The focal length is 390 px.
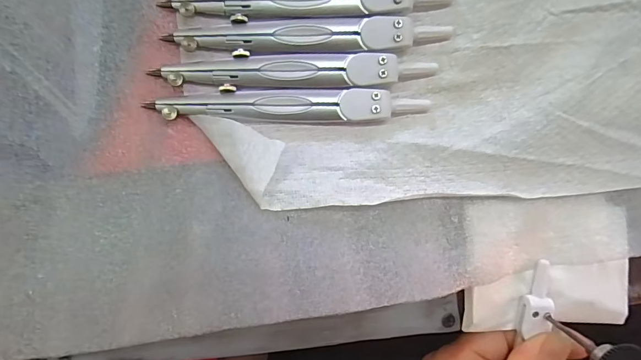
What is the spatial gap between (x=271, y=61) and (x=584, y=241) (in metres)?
0.179

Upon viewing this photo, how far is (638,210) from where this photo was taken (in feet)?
0.659

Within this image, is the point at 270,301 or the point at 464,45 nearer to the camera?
the point at 270,301

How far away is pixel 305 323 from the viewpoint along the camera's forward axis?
0.195m

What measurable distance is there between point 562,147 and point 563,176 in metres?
0.014

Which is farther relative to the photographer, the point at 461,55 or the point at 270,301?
the point at 461,55

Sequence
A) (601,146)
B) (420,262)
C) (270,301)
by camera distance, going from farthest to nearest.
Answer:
(601,146)
(420,262)
(270,301)

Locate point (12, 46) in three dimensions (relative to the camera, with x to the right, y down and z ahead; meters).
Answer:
(-0.139, -0.060, 0.176)

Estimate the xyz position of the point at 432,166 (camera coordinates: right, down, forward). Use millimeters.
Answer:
(53, -6, 184)

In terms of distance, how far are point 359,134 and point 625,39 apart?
137 mm

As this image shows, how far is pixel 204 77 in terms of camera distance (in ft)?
0.594

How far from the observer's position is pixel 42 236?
0.583 feet

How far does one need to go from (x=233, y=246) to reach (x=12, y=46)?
0.136 m

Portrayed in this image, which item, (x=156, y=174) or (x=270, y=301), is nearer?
(x=270, y=301)

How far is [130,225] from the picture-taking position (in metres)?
0.177

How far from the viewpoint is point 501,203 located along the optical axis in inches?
7.56

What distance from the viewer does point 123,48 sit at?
0.592 feet

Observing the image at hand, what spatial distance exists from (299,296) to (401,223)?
0.058m

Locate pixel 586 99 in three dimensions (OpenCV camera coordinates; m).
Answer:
(0.128, -0.039, 0.189)

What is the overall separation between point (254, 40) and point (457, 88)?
9.8 centimetres

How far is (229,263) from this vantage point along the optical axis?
156 millimetres

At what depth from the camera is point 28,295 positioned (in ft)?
0.565

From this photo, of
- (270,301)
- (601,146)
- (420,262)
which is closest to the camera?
(270,301)
